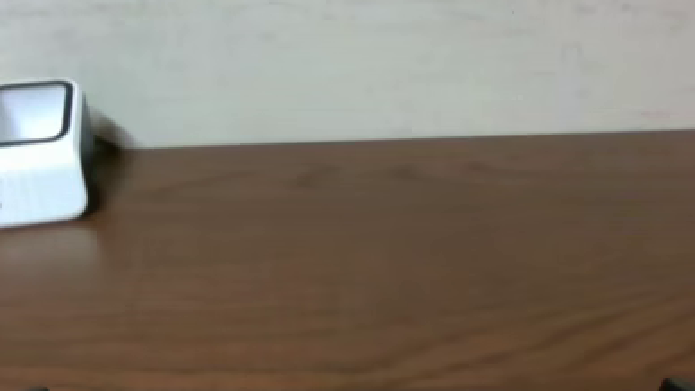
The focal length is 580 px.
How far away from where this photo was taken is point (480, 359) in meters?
0.327

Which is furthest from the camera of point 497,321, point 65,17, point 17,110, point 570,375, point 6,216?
point 65,17

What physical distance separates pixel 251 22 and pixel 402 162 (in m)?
0.195

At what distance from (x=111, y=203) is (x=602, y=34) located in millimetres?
495

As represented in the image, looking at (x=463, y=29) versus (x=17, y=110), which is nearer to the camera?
(x=17, y=110)

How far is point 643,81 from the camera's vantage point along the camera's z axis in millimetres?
608

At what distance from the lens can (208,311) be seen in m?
0.371

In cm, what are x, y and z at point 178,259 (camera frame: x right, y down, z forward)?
(-12.4, 4.7, 42.5)

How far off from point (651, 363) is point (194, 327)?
270mm

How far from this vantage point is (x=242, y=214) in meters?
0.483

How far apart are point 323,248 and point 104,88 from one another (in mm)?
304

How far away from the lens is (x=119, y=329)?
358 millimetres

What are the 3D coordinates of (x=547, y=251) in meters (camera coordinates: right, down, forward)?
(0.147, 0.042, 0.425)

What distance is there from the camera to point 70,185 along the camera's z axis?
1.520 ft

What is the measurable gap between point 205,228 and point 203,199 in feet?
0.166

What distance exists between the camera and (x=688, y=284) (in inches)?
15.24

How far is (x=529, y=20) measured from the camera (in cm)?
57.4

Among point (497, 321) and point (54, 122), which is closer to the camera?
point (497, 321)

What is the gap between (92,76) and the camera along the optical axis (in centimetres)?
57.5

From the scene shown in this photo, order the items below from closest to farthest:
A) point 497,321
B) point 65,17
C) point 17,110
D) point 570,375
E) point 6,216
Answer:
point 570,375 → point 497,321 → point 6,216 → point 17,110 → point 65,17

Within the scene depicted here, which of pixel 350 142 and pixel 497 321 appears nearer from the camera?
pixel 497 321

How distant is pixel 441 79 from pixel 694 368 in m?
0.364

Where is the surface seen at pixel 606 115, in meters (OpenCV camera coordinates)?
(0.277, -0.085, 0.624)
